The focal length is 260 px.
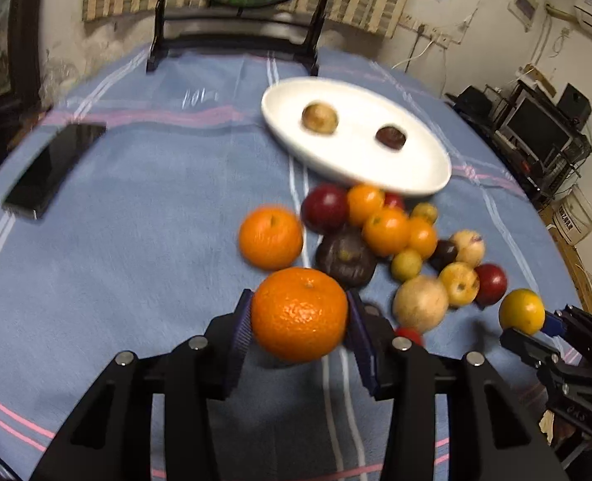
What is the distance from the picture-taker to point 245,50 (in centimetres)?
43.7

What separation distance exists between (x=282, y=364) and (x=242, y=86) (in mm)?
380

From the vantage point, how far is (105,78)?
290mm

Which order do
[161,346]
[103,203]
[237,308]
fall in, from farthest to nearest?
[103,203], [161,346], [237,308]

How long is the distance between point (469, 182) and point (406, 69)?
1.11m

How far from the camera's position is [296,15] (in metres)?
0.80

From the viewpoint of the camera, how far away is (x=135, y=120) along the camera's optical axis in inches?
9.69

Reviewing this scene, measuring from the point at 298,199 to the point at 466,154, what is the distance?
0.38 metres

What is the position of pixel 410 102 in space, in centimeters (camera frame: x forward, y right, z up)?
(46.2, 25.1, 30.0)

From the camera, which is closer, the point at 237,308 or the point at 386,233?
the point at 237,308

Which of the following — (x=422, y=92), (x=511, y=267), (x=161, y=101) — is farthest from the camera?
(x=422, y=92)

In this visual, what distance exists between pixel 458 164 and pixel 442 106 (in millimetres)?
321

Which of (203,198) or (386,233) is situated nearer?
(386,233)

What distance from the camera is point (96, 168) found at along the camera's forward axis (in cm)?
19.4

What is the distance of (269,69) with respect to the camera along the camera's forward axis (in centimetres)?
42.7

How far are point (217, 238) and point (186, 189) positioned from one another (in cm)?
6.0

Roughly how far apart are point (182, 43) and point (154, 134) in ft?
1.09

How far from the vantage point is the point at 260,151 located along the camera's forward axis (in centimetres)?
25.3

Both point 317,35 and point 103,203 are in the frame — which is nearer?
point 103,203

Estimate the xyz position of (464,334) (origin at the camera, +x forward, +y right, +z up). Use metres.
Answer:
(0.178, 0.148, -0.085)

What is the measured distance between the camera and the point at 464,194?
1.001 ft

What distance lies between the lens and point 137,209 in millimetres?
181

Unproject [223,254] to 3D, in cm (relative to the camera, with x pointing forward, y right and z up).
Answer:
(17.8, -5.1, -1.0)
